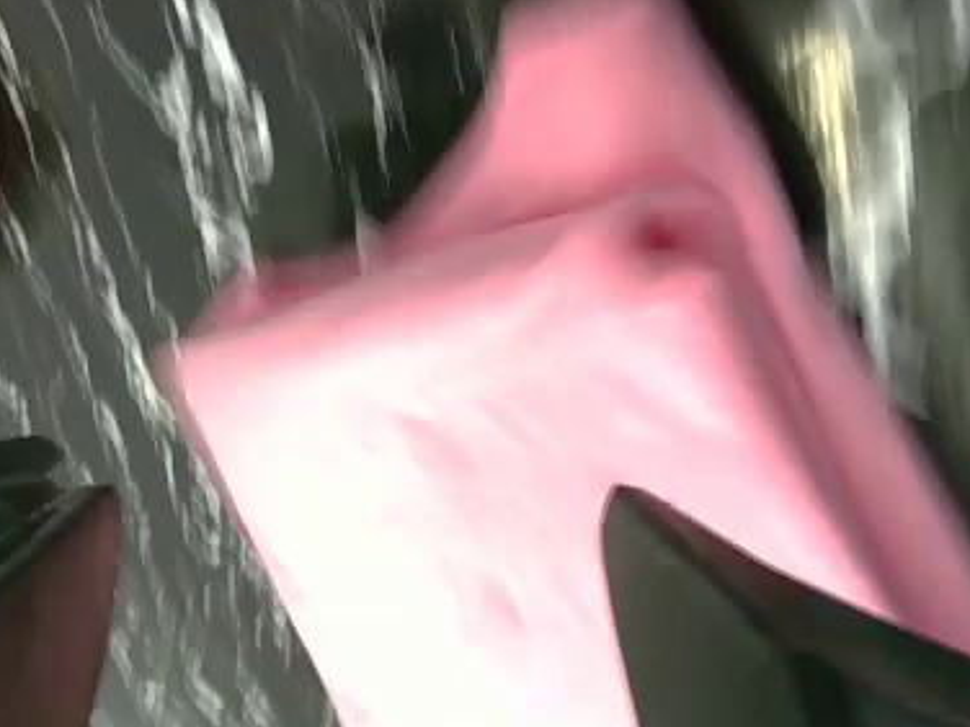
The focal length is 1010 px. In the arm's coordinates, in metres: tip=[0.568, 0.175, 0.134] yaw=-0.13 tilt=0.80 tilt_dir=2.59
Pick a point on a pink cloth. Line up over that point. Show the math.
Pink cloth: at (623, 266)
Spot straight below the gripper: (709, 257)
Gap right in the picture ≈ -0.016 m
Gap up in the picture ≈ -0.005 m
Picture right, in the arm's axes = (cos(yaw), sin(yaw)) = (cos(-0.13), sin(-0.13)) = (0.992, -0.130)
Picture up, in the arm's axes = (-sin(yaw), cos(yaw)) = (0.130, 0.992)
Move = gap right * picture right + gap up * picture up = -0.016 * (0.992, -0.130) + (-0.005) * (0.130, 0.992) = (-0.017, -0.003) m
New position = tip + move = (0.568, 0.175) + (-0.017, -0.003) = (0.551, 0.172) m
Length of the move = sqrt((-0.017)^2 + (-0.003)^2) = 0.017 m
Already lined up (within 0.02 m)? 0.017 < 0.02, so yes
